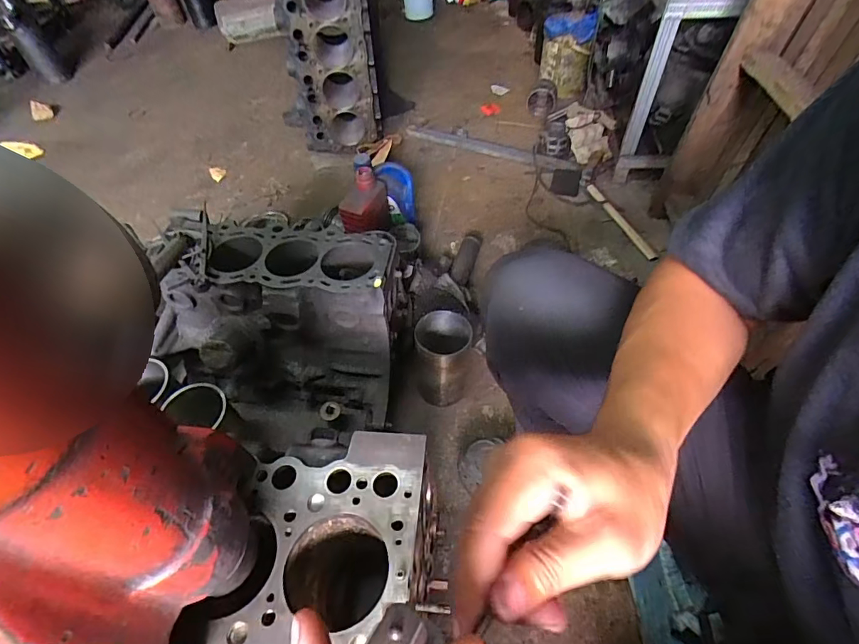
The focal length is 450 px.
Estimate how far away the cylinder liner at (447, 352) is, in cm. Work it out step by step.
Endpoints: (443, 309), (443, 406)
True span: about 17.5 cm
Span in the image = 406 - 309 = 97 px
Depth = focal length * true span / span in the image = 450 * 17.5 / 97 = 81.2 cm
